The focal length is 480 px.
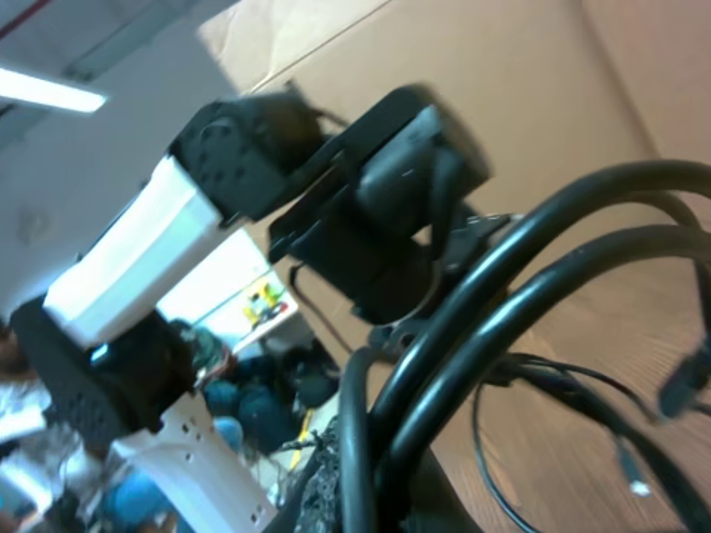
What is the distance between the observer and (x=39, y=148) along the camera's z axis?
12.442 feet

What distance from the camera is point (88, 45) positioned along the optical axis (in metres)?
3.389

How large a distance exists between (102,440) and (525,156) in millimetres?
867

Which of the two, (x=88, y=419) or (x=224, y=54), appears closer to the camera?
(x=88, y=419)

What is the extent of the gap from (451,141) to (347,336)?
825 mm

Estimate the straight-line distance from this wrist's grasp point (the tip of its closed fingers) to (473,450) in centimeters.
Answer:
68.5

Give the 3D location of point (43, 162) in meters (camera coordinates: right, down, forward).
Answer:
(-2.368, -0.797, 3.808)

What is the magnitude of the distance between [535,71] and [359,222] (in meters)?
0.832

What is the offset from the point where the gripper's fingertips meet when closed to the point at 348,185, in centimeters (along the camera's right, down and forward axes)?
(-1.0, -7.8, 16.8)

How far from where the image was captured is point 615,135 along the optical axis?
0.939 metres

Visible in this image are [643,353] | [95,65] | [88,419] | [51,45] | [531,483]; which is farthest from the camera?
[95,65]

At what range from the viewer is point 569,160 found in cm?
95.4

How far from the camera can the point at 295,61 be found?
950 mm

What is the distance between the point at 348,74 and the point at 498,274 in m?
0.948

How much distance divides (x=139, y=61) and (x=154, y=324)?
12.825ft

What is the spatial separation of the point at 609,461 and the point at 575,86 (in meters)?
0.719

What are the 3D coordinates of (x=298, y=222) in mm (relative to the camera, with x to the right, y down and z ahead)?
(-32, -25, 279)

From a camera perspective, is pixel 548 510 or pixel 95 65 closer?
pixel 548 510

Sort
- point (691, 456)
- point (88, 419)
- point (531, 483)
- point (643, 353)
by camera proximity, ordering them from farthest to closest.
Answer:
point (643, 353) → point (531, 483) → point (691, 456) → point (88, 419)

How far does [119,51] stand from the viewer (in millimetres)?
3568

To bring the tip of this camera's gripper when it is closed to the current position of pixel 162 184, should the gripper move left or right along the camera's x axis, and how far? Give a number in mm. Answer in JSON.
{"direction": "left", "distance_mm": 118}

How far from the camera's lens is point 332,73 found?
3.123 ft

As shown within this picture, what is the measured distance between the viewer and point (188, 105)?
3744 mm

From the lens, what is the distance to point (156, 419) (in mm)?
397

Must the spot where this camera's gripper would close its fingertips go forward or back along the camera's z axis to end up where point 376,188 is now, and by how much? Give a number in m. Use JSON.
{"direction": "forward", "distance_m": 0.158}

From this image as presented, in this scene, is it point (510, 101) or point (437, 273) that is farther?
point (510, 101)

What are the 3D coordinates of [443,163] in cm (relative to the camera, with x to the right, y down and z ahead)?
(4.4, -5.1, 23.5)
